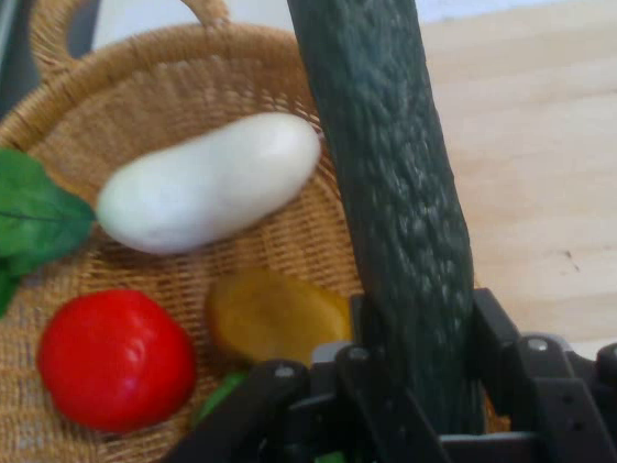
Distance from camera to the round red tomato at pixel (116, 361): does it exceed 0.8 meters?
A. No B. Yes
A
The spot at pixel (18, 375) — depth?
A. 0.37 meters B. 0.18 meters C. 0.73 meters D. 1.44 meters
A
please estimate depth for the spot at pixel (125, 441)
A. 0.37 meters B. 0.13 meters C. 0.22 meters
A
Depth of the spot at pixel (454, 234) from the viewer?
A. 0.53 meters B. 0.95 meters C. 0.16 meters D. 0.29 meters
C
Do you think the spot at pixel (529, 395) or the spot at pixel (223, 178) is closer to the camera?
A. the spot at pixel (529, 395) B. the spot at pixel (223, 178)
A
Depth of the spot at pixel (321, 162) from the viewer?
A. 0.40 meters B. 0.82 meters C. 3.39 meters D. 1.67 meters
A
From this vantage point, how far off is the spot at pixel (220, 299)?
A. 0.07 meters B. 0.12 meters C. 0.34 meters D. 0.20 meters
C
